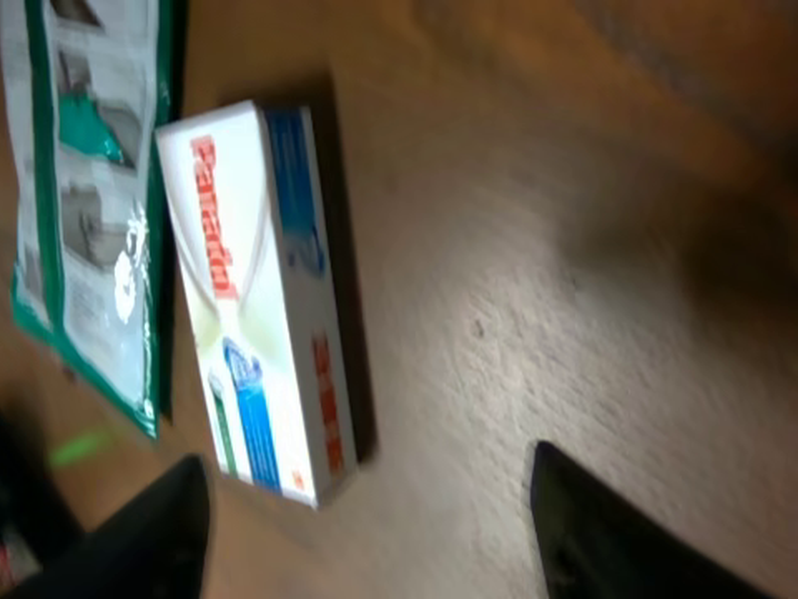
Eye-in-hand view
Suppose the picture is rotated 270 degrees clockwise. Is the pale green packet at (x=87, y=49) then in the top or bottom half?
Bottom.
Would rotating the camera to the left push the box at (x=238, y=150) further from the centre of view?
No.
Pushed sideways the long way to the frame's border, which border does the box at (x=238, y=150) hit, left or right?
Right.
